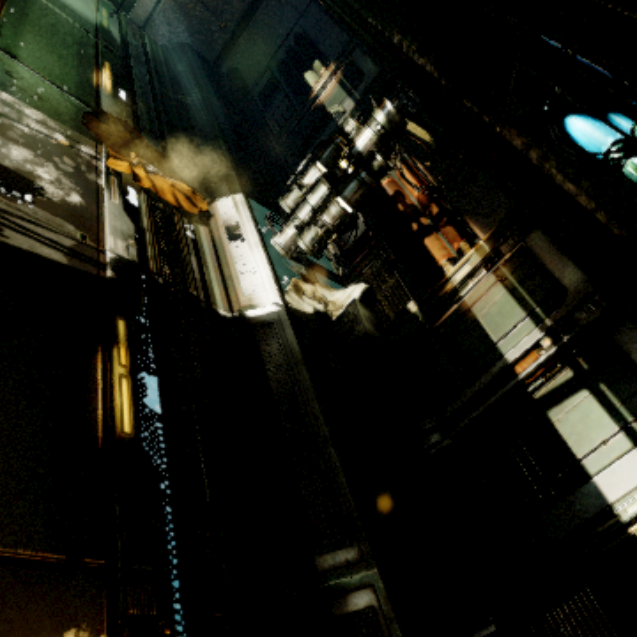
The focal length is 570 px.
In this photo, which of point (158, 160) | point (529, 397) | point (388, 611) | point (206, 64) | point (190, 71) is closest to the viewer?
point (388, 611)

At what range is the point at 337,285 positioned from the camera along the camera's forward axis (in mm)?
9056

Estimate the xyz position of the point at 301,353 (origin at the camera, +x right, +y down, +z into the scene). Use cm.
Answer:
(-17, 42, 630)

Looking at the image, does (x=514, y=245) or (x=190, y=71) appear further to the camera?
(x=190, y=71)

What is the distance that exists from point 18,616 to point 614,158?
547 centimetres

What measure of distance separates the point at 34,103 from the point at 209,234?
2.47 metres

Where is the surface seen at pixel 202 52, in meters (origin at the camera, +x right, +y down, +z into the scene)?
(-2.77, -6.37, 15.39)

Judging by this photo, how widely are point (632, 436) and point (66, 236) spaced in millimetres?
5692

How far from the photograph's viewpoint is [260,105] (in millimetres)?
15434

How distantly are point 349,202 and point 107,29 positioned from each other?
7.83 meters

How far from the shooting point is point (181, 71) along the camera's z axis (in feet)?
44.6

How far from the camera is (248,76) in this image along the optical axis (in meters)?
16.0

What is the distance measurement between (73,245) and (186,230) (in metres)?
2.22

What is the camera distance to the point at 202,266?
7360mm

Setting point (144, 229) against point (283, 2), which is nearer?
point (144, 229)

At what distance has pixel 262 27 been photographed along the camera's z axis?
15392 mm

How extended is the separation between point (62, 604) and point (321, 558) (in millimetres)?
2027

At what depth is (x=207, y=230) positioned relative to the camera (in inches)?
329

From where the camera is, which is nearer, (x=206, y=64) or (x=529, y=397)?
(x=529, y=397)

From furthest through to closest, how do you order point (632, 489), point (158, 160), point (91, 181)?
point (158, 160) → point (91, 181) → point (632, 489)

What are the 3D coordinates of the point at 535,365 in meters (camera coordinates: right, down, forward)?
(2.31, 0.52, 5.86)

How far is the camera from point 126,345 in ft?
16.4

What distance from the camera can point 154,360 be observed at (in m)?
5.32
